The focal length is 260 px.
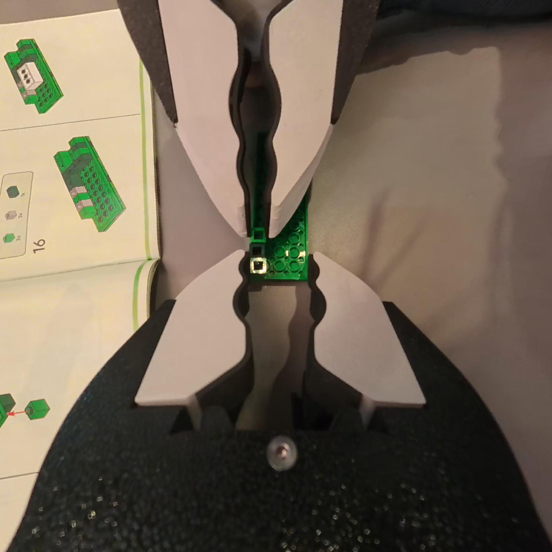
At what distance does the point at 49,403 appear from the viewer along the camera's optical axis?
0.117 metres

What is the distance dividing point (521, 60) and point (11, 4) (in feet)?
1.273

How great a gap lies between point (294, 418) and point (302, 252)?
0.084 meters

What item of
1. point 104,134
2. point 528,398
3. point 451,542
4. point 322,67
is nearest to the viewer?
point 451,542

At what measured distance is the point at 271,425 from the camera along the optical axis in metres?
0.125

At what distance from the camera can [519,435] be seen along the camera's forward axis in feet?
0.406

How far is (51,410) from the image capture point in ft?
0.382

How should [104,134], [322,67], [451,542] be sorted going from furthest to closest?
[104,134]
[322,67]
[451,542]

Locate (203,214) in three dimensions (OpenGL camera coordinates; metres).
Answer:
(-0.043, 0.037, -0.154)

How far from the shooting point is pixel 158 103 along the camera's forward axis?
0.175 m

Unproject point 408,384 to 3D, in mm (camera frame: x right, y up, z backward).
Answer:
(34, -28, -66)

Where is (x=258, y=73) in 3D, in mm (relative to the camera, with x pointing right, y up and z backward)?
(-10, 118, -149)

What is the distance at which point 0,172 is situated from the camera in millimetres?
158

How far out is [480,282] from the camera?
0.471ft

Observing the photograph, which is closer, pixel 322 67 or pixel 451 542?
pixel 451 542

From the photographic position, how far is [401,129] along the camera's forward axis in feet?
0.560

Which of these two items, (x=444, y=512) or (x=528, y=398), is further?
(x=528, y=398)

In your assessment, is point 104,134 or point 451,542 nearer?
point 451,542

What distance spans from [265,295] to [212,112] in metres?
0.087

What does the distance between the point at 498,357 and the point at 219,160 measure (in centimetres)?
16.8

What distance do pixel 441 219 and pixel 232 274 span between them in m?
0.131

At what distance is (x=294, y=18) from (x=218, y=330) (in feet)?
0.370

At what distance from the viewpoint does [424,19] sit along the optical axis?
0.197 meters
